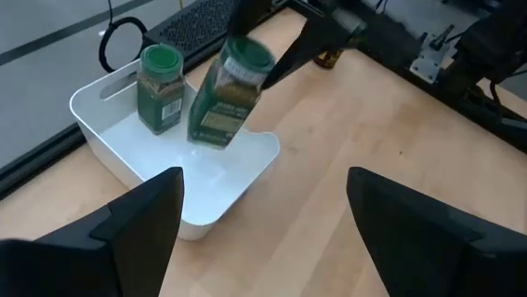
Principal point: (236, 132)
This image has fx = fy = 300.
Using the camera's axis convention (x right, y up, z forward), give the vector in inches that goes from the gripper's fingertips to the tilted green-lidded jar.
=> (-0.6, 2.0, 5.4)
